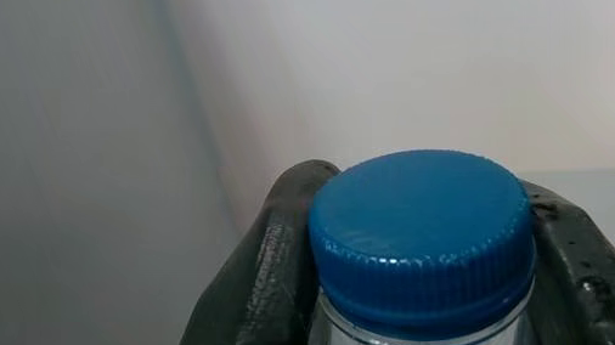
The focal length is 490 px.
### Let's figure out how wide the blue cap @ <422, 238> is.
about 2.9 cm

